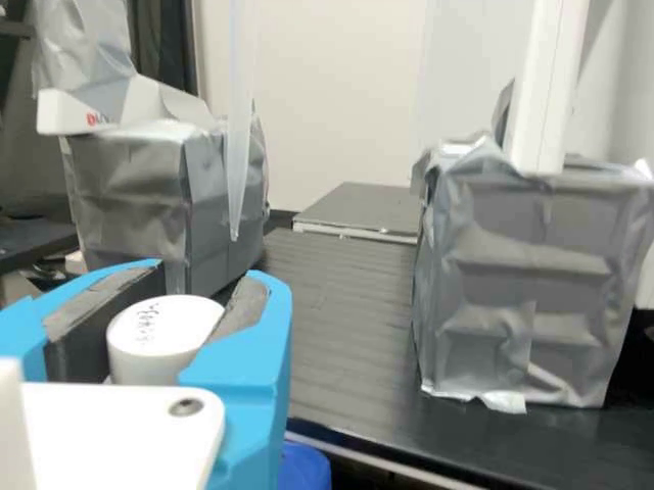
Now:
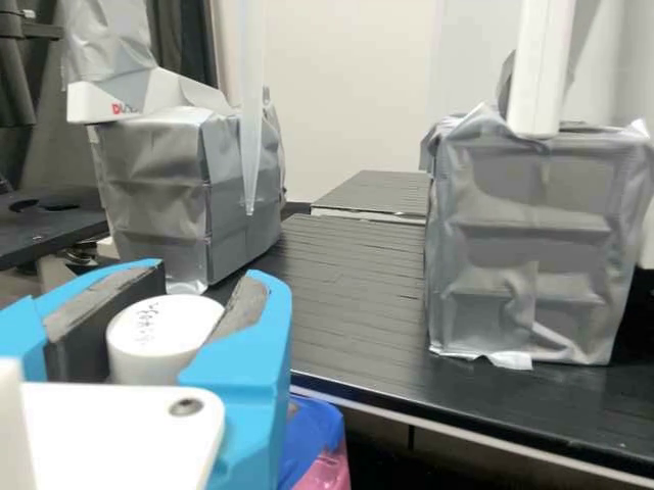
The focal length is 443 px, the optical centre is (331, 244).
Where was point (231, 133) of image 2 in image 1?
[215, 149]
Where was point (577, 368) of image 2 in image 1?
[571, 410]
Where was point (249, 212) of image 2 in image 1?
[235, 235]
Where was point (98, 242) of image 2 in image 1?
[67, 257]
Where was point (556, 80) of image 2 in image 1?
[562, 118]
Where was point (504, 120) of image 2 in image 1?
[507, 157]
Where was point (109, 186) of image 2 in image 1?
[81, 201]
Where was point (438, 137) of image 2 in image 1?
[436, 168]
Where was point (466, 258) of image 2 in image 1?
[462, 296]
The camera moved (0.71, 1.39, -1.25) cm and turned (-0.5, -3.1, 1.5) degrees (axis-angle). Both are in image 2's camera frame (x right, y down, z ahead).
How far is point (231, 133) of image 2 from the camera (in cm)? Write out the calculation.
Match in image 1: (215, 149)
Lens distortion: small
With the camera's turn undone = (215, 149) rotated by (0.5, 3.1, -1.5) degrees = (238, 149)
Parallax in y = 149 − 133 = 16 px
Pixels from centre = 149 − 244 = -95 px
Depth = (focal length × move down − pixels from centre × move ahead) ÷ parallax = (443 × 1.39 − (-95) × (-1.25)) ÷ 16 = (615.77 − 118.75) ÷ 16 = 497.02 ÷ 16 = 31.1 cm
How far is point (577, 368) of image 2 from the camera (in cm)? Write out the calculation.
Match in image 1: (571, 410)
Lens distortion: small
With the camera's turn undone = (571, 410) rotated by (0.5, 3.1, -1.5) degrees = (607, 404)
Parallax in y = 404 − 368 = 36 px
Pixels from centre = 404 − 244 = 160 px
Depth = (focal length × move down − pixels from centre × move ahead) ÷ parallax = (443 × 1.39 − 160 × (-1.25)) ÷ 36 = (615.77 − (-200)) ÷ 36 = 815.77 ÷ 36 = 22.7 cm
